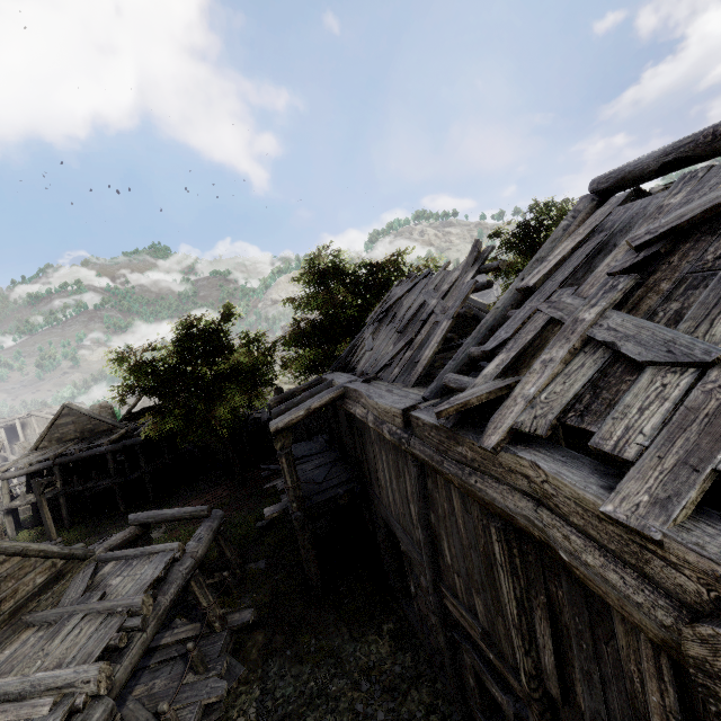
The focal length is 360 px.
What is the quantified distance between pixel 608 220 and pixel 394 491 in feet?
20.9

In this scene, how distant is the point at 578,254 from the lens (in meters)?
5.43

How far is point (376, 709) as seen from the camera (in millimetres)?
8008

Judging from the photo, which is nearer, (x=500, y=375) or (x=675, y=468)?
(x=675, y=468)

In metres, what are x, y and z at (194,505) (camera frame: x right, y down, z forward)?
(-10.34, 9.00, 22.42)

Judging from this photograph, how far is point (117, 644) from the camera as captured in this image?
674 cm

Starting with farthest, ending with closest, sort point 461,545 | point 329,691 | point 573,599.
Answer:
point 329,691 > point 461,545 > point 573,599

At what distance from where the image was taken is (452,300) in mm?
9539

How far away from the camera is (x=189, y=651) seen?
28.1 ft

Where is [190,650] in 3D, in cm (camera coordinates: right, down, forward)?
(-403, 690, 857)

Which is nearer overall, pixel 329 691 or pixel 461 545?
pixel 461 545

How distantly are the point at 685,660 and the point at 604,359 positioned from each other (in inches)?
88.7

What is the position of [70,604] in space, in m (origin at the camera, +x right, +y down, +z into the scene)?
(-6.25, 5.26, 7.77)

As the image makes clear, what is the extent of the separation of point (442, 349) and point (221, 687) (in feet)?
35.0

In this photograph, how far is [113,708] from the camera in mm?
5777

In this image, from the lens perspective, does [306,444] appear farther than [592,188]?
Yes

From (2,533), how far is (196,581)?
61.3ft

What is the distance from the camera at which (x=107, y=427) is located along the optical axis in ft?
93.9

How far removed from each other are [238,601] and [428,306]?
10790mm

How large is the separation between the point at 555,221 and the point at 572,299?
2917 centimetres

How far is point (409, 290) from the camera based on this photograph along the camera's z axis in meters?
13.5

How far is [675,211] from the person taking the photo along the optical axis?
14.4 feet

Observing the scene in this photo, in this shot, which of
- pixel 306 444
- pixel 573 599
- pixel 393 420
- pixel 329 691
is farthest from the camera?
pixel 306 444
